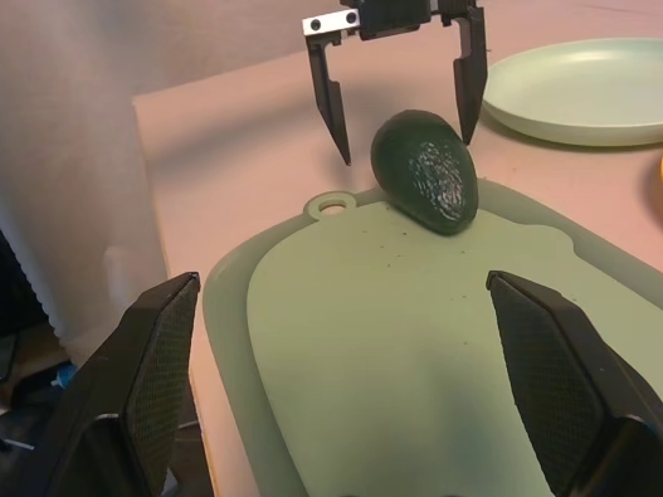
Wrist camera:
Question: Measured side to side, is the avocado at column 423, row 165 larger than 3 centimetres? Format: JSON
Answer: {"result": true}

